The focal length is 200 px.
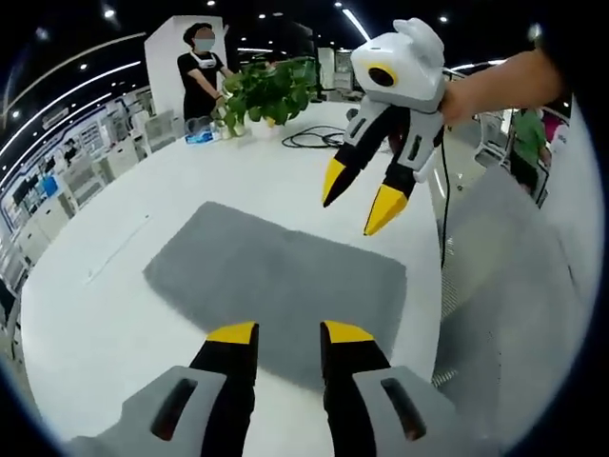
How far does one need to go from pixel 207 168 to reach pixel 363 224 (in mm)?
473

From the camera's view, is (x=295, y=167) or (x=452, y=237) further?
(x=295, y=167)

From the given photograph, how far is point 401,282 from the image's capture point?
245 millimetres

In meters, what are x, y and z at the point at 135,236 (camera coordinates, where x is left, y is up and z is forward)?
(0.358, -0.010, 0.338)

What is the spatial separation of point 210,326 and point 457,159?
165.76 inches

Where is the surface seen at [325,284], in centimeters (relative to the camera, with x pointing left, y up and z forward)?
(-3.5, -6.7, 25.2)

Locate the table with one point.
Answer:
(114,314)

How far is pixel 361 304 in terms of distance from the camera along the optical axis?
0.228m

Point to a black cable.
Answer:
(319, 139)

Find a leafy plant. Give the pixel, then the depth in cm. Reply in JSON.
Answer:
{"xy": [271, 90], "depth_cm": 54.9}

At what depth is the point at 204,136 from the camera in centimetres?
76.0

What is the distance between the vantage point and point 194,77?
40.31 inches

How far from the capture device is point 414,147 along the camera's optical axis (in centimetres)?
14.8

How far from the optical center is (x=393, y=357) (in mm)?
174

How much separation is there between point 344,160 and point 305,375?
0.227 m

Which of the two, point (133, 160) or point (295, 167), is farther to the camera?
point (133, 160)

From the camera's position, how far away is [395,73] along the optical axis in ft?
0.372

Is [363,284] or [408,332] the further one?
[363,284]

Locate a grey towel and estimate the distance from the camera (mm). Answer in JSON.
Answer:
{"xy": [276, 286], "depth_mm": 251}

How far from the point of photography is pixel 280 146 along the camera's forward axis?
2.051 ft

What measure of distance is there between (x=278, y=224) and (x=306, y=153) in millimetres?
315
